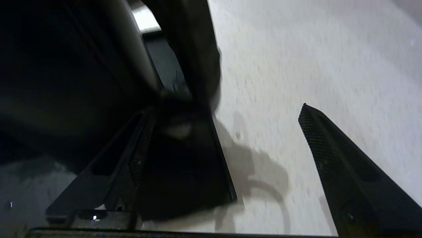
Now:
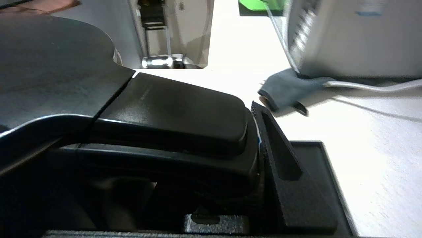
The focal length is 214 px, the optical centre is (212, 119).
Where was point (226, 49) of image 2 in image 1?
out of view
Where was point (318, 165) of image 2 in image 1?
[165, 53]
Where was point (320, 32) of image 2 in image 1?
out of view
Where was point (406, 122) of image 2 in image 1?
out of view
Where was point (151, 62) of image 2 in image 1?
out of view
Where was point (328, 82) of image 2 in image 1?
out of view
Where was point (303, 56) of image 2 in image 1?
out of view
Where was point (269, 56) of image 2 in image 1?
out of view
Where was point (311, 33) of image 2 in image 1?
out of view
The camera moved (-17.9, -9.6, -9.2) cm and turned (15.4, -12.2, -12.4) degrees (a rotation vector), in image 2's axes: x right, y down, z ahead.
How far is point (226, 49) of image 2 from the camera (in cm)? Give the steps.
In image 1: out of view, so can't triangulate
Estimated depth ≈ 70.2 cm
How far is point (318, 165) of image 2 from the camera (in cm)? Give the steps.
In image 1: (165, 53)
Lens distortion: small
Corrected for the turn = (165, 53) rotated by (-15.4, 12.2, 12.4) degrees = (221, 110)
Disparity in x = 221 - 318 = -97 px
Pixels from centre = 221 - 212 = 9 px
Depth = (focal length · move right - pixels from centre · move ahead) / disparity = (214 · (-17.9) - 9 · (-9.2)) / (-97) = (-3830.6 - (-82.8)) / (-97) = -3747.8 / (-97) = 38.6 cm
